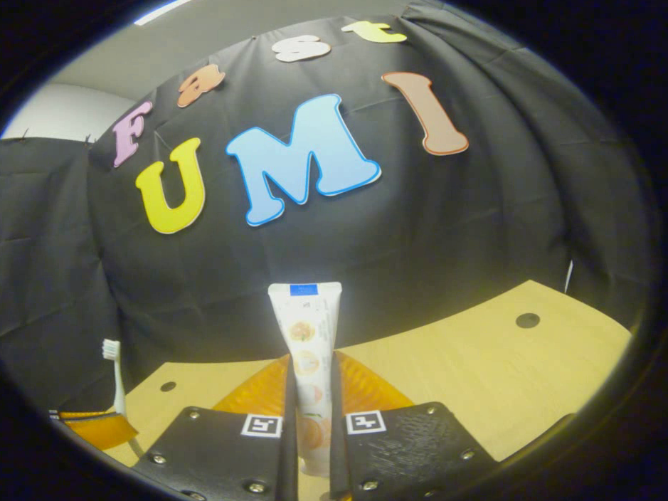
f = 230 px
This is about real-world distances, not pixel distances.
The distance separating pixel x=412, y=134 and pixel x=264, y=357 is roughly 32 inches.
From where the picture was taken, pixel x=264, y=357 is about 23 inches away.
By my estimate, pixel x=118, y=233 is 25 inches from the camera.
